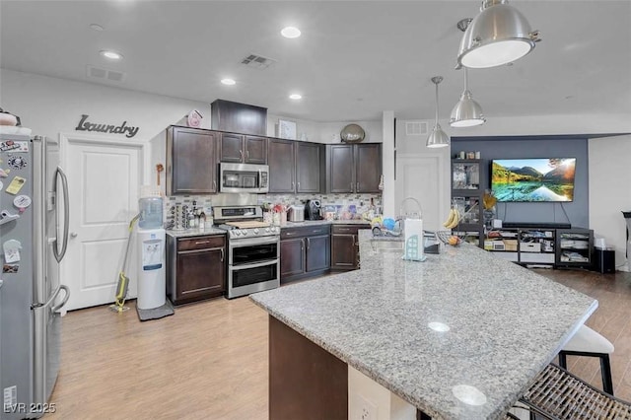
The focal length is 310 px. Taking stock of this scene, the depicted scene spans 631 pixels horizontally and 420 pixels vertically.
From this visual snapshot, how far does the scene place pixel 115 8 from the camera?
2238 mm

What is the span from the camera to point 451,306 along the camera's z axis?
1.33 meters

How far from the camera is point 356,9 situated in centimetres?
226

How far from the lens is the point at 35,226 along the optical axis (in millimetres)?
1916

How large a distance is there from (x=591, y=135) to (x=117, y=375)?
7452mm

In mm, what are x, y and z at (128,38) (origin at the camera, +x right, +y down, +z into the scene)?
(-1592, -1457, 2662)

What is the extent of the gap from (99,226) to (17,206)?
7.07ft

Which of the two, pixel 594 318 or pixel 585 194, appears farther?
pixel 585 194

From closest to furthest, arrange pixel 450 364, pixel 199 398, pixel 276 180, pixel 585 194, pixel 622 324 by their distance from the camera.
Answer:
pixel 450 364 < pixel 199 398 < pixel 622 324 < pixel 276 180 < pixel 585 194

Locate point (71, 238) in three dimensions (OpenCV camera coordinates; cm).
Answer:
(-283, 33, 363)

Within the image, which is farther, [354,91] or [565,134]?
[565,134]

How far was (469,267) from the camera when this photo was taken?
6.61ft

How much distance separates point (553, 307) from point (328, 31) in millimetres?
2409

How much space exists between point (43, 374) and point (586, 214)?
783 centimetres

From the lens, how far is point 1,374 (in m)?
1.82

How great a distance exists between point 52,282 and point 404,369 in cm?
250

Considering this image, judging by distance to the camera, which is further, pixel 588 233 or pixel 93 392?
pixel 588 233

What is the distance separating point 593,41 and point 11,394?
507 cm

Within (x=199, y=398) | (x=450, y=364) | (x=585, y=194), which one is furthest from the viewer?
(x=585, y=194)

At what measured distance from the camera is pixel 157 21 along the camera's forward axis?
7.89 feet

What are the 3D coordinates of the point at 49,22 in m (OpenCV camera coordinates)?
(-2.05, -1.45, 2.41)

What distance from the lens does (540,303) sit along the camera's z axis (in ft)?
4.52

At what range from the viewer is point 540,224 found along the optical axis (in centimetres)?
584
